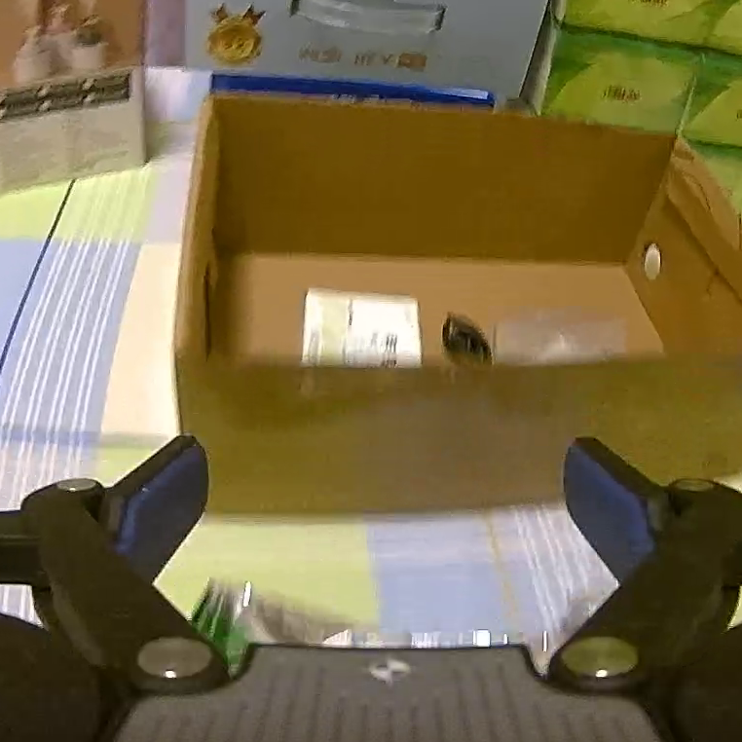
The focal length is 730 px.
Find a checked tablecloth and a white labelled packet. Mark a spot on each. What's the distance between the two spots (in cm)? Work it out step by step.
Checked tablecloth: pixel (24, 353), depth ≈ 43.2 cm
White labelled packet: pixel (359, 324), depth ≈ 47.0 cm
Difference across the image ≈ 22.0 cm
Depth difference = 47.0 − 43.2 = 3.8 cm
Total distance = √(difference across the image² + depth difference²) = √(22.0² + 3.8²) = 22.3 cm
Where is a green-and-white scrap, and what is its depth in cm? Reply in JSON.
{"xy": [225, 610], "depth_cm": 29.0}
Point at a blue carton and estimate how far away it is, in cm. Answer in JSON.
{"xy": [365, 3], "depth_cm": 52.9}
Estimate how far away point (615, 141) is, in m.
0.510
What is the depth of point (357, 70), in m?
0.570
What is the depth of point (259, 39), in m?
0.541
